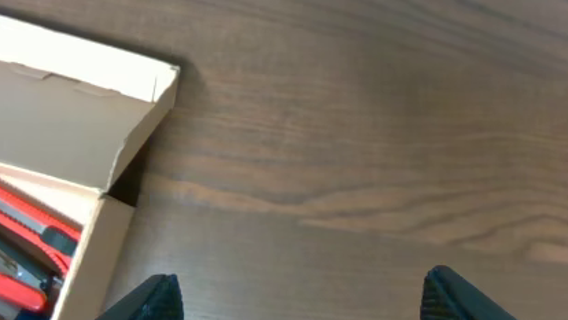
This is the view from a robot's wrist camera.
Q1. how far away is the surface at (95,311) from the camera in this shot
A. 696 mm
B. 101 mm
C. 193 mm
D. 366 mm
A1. D

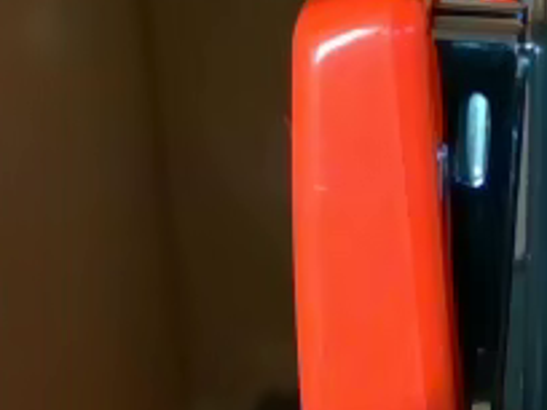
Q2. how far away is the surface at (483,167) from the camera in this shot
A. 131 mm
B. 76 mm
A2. B

